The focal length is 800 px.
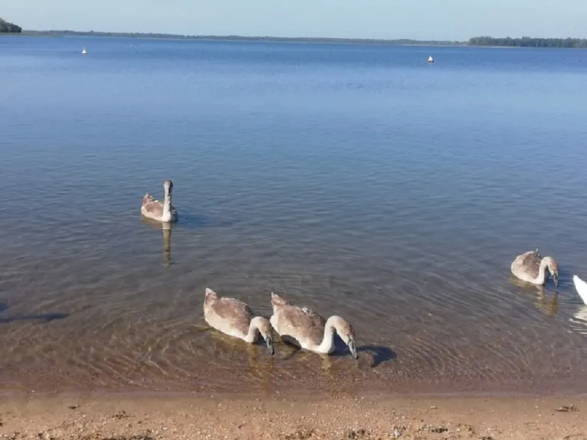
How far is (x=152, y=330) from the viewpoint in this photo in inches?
503

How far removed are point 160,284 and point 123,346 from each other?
291 cm

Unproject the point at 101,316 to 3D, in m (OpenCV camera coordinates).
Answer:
(-3.20, 1.61, 13.24)

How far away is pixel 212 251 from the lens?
673 inches

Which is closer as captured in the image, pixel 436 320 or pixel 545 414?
pixel 545 414

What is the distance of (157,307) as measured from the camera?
45.2ft

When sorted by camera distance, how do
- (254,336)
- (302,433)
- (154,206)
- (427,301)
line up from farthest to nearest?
1. (154,206)
2. (427,301)
3. (254,336)
4. (302,433)

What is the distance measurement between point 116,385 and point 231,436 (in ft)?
7.22

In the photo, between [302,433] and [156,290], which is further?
[156,290]

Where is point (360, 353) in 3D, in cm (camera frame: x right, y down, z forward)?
(102, 204, 1228)

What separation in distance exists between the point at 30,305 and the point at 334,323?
5362mm

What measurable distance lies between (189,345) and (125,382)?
1545 mm

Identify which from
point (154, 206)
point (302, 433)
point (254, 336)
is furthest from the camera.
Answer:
point (154, 206)

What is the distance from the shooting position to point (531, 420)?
33.6 feet

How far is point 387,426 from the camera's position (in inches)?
390

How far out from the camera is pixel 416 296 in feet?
48.6

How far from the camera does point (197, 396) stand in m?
10.7

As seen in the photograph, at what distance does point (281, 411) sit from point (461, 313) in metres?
4.96

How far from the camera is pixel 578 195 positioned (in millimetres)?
23724

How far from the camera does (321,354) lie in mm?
12057

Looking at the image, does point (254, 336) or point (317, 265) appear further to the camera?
point (317, 265)

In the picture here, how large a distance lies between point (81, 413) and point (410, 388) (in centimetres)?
448

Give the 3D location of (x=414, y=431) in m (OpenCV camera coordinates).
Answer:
(1.47, 2.57, 9.73)
